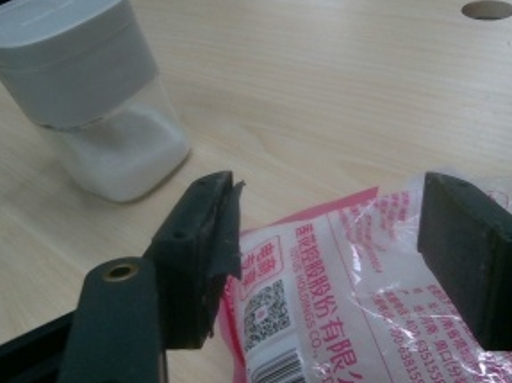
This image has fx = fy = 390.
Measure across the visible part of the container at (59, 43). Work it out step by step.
Physical size ~ 7.8 cm
Edges: (35, 123), (144, 40)
Size in the image = sqrt((144 - 35)**2 + (123 - 40)**2) = 137 px
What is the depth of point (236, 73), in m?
0.368
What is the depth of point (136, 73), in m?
0.222
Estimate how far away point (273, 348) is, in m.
0.130
